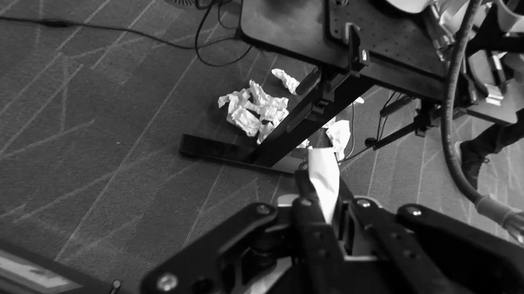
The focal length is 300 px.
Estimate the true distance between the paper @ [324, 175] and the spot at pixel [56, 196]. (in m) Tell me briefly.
They're about 1.014 metres apart.
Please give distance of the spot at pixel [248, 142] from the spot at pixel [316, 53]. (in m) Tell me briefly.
Best guess: 0.755 metres.
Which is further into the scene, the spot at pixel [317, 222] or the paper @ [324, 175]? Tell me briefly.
That would be the paper @ [324, 175].
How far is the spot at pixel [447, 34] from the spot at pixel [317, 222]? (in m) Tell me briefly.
Best guess: 0.604 metres.
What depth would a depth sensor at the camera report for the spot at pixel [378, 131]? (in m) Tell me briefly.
That's 1.527 metres.
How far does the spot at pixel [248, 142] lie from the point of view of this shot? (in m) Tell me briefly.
It's 1.205 metres away.
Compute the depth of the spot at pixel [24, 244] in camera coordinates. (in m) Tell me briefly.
I'd say 0.847 metres.
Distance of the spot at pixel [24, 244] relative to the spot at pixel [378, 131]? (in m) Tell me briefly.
Looks like 1.476 metres.
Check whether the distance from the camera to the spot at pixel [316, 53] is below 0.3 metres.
No
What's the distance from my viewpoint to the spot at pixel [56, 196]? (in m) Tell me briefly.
0.913 metres.
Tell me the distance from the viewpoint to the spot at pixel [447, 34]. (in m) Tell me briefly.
It's about 0.558 metres away.
